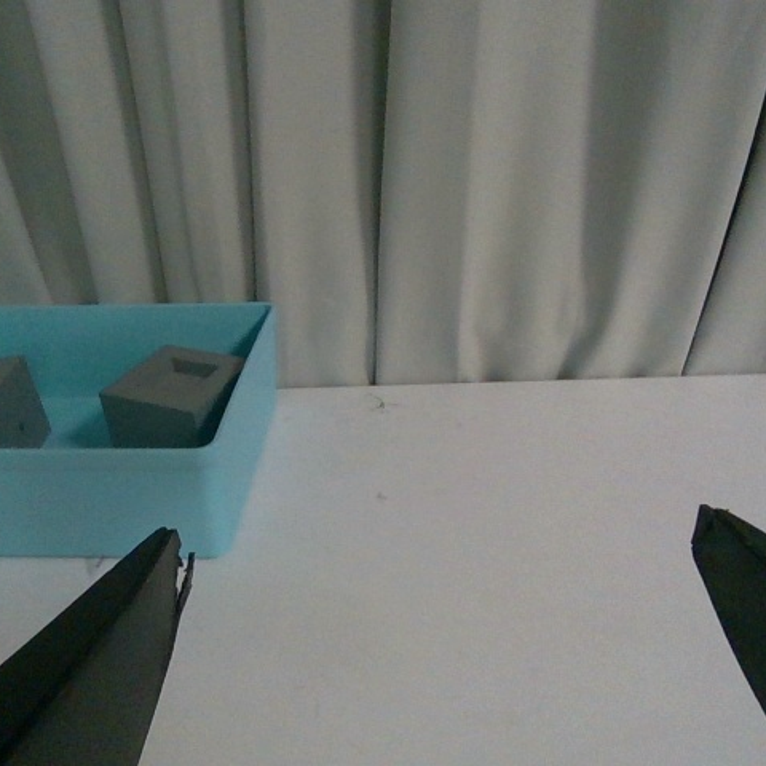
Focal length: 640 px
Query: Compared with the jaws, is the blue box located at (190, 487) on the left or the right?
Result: left
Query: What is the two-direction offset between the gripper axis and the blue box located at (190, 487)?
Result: left: 4.7 inches, then down: 7.6 inches
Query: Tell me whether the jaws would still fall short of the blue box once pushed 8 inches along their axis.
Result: yes
